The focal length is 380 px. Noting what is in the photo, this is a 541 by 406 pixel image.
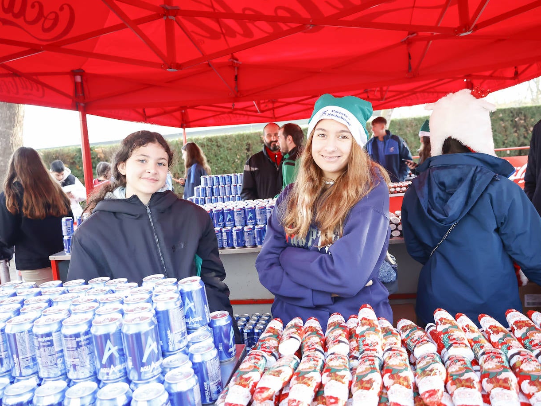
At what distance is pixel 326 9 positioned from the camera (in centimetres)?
387

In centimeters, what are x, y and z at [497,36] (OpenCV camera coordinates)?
(253, -186, 421)

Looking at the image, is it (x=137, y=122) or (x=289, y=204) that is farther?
(x=137, y=122)

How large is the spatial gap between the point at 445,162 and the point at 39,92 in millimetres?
4815

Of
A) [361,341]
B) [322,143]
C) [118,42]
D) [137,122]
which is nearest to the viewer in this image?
[361,341]

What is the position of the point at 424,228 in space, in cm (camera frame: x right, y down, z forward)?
(90, 15, 222)

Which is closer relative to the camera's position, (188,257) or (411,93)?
(188,257)

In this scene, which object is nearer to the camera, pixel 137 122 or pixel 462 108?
pixel 462 108

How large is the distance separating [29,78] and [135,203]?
377cm

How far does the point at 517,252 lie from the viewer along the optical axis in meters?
1.94

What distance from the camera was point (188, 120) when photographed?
29.5ft

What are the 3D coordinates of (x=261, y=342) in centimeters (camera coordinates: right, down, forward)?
(-3, 47, 129)

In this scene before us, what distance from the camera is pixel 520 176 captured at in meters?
7.48

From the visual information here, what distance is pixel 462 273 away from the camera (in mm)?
2035

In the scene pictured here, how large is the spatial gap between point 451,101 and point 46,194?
3863 mm

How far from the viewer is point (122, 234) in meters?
1.92

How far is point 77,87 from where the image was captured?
5261mm

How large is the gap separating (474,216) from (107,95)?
5.08 meters

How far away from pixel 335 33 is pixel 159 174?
11.9 ft

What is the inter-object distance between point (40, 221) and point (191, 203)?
106 inches

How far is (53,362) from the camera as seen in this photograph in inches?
40.0

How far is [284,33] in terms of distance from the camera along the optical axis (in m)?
3.72

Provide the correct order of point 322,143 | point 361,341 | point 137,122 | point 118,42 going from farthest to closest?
point 137,122
point 118,42
point 322,143
point 361,341
